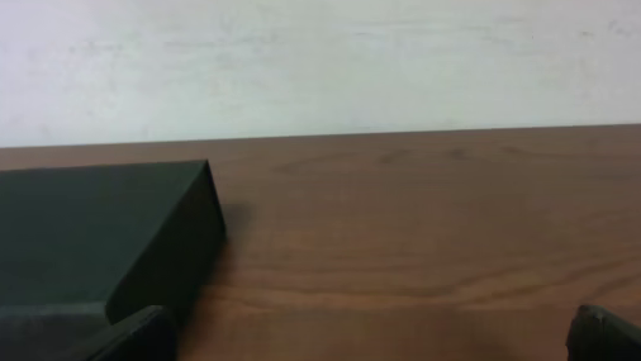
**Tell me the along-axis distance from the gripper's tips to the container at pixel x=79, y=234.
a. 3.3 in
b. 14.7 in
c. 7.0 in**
c. 7.0 in

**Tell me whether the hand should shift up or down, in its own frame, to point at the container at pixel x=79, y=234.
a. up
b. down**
b. down

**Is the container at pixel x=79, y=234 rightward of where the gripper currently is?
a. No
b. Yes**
a. No

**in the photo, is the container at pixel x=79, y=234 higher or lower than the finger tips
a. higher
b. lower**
a. higher

